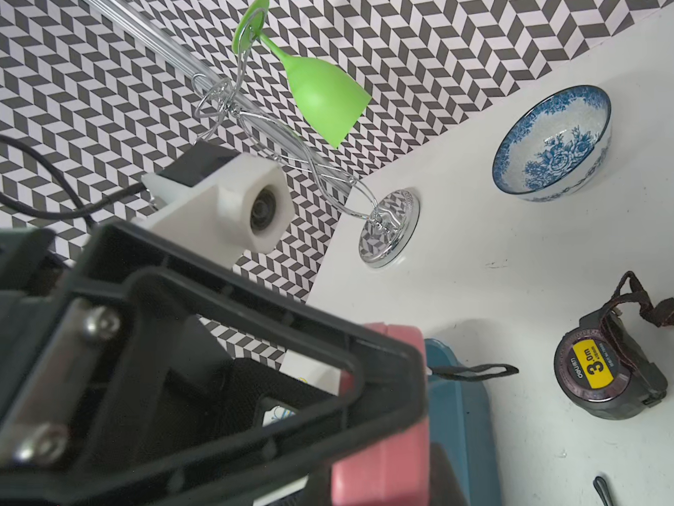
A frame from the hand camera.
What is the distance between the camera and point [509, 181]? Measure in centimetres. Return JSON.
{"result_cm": 36.9}
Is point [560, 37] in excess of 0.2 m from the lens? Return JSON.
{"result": true}
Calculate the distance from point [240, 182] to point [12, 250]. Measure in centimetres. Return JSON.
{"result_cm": 7.6}
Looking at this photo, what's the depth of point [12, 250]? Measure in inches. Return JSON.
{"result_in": 3.6}
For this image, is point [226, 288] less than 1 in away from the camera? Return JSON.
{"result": false}
